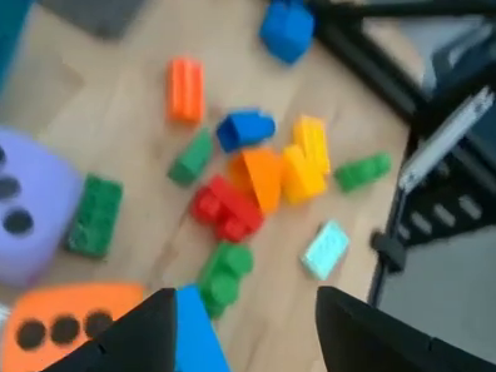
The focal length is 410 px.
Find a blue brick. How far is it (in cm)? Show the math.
Location: (287, 26)
Opposite edges: (264, 23), (312, 39)
Apparent span = sqrt((312 - 264)^2 + (39 - 23)^2) = 51 px
Actual span ≈ 6.2 cm
Distance from the camera = focal length * actual span / apparent span = 410 * 6.2 / 51 = 49.8 cm
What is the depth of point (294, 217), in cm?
44.0
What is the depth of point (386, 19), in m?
0.493
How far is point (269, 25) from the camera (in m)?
0.480
